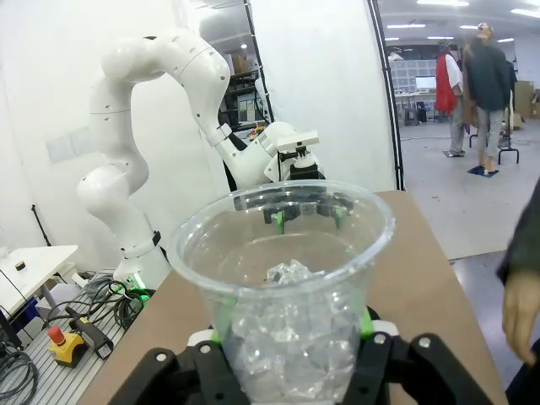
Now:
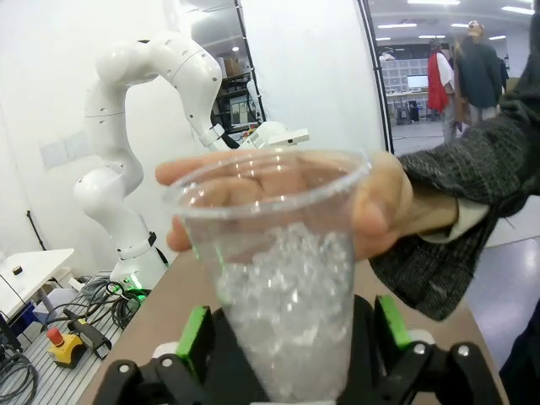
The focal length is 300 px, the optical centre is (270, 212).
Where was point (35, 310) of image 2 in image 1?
[37, 305]
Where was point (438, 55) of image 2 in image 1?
[447, 56]
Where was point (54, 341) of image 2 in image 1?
[55, 339]
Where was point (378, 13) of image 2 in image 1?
[387, 14]
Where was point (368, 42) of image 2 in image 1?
[377, 42]
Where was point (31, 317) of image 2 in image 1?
[34, 312]
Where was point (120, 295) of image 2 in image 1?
[123, 295]
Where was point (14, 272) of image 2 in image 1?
[17, 268]
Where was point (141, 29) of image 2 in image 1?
[147, 26]
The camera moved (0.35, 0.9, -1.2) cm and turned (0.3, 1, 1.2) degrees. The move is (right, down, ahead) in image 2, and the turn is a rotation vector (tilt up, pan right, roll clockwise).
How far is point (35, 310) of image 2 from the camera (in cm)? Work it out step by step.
In image 1: (37, 305)
Lens distortion: too large to triangulate
Depth ≈ 121.6 cm
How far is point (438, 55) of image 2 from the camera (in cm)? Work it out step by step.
In image 1: (447, 56)
Lens distortion: too large to triangulate
Depth ≈ 307.8 cm
